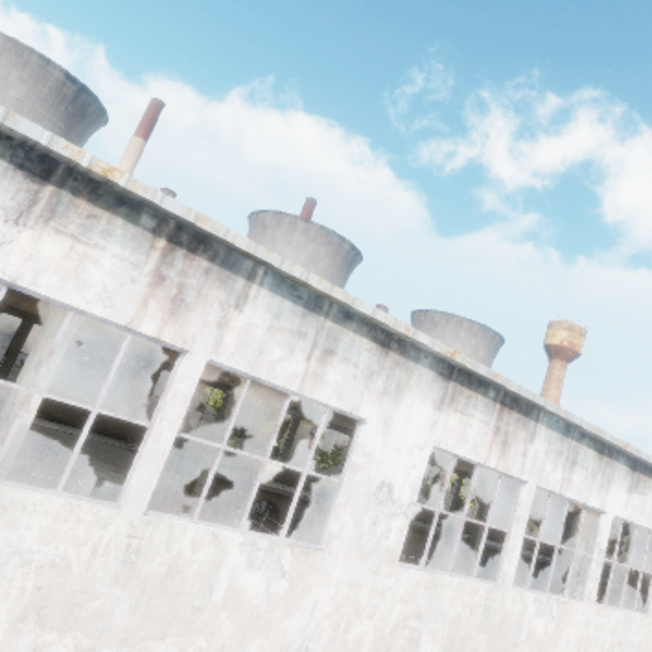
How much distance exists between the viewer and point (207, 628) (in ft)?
34.6

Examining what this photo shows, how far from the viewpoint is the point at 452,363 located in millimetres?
13510

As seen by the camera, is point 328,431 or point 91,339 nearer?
point 91,339

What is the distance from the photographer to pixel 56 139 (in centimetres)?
850

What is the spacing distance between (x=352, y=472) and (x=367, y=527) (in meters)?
1.25

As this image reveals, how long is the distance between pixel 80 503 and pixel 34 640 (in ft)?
6.23

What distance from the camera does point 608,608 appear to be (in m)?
17.6

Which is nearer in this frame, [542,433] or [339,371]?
[339,371]

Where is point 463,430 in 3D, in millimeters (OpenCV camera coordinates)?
(3294, 2438, 13792)

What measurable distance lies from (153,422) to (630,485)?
15122 mm

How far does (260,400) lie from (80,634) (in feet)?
72.2

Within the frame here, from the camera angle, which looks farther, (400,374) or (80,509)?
(400,374)

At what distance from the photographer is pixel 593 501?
16897 mm

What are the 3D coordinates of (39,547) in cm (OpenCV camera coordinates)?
(-403, 315, 910)

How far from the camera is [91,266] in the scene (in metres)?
9.25

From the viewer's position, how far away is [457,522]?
131 ft

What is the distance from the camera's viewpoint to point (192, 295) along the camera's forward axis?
398 inches

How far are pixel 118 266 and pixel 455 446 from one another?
8404 mm

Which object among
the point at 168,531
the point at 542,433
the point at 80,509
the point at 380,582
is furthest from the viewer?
the point at 542,433

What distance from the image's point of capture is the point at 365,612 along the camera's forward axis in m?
12.4

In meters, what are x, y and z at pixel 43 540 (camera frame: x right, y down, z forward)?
(-3.99, 3.06, 9.13)

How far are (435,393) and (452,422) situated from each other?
0.90 meters

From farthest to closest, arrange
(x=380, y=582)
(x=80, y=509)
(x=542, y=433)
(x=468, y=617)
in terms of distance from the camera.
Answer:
(x=542, y=433)
(x=468, y=617)
(x=380, y=582)
(x=80, y=509)
